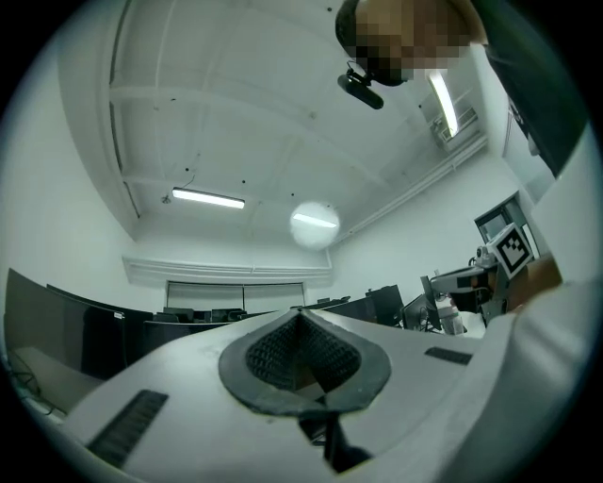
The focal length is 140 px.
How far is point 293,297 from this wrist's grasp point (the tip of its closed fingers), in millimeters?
4513

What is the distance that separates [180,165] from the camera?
1916mm

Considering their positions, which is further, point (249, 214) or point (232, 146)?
point (249, 214)

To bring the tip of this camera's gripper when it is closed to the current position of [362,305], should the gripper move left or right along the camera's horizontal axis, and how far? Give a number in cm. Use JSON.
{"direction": "right", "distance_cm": 19.5}

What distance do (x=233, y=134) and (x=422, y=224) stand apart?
4.150m

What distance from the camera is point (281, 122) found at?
166.8 cm

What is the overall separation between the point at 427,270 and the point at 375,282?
52.51 inches

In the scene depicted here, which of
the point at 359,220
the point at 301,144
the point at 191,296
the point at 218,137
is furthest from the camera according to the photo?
the point at 359,220

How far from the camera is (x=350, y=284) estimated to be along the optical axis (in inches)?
161.20

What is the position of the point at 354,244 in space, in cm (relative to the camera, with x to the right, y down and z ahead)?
(164.4, 12.4, 417.1)

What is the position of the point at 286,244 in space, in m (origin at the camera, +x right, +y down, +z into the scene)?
(-0.422, 0.124, 4.302)

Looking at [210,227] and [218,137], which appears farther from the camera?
[210,227]

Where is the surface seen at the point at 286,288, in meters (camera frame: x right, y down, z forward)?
(-0.432, 1.482, 4.294)

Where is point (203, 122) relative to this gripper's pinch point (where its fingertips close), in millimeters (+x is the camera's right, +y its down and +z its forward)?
(-1438, -1809, 1380)

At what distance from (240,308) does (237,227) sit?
84.11 inches

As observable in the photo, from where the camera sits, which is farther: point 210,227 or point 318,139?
point 210,227

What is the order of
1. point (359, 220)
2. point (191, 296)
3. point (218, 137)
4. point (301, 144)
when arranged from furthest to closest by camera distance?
1. point (359, 220)
2. point (191, 296)
3. point (301, 144)
4. point (218, 137)

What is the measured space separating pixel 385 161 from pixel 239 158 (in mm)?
2959

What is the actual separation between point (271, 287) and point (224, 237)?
1.949 meters

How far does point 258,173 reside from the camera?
253.3 centimetres

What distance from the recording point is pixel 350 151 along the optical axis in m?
2.346

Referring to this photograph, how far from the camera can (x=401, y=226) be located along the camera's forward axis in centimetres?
307.9

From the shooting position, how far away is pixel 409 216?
294.0cm

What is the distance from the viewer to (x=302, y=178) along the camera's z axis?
2862 mm

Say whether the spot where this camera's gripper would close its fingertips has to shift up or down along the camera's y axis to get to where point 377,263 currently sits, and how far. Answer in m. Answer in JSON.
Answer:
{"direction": "down", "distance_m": 0.557}

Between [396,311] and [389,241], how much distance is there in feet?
8.521

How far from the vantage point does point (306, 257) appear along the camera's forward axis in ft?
14.790
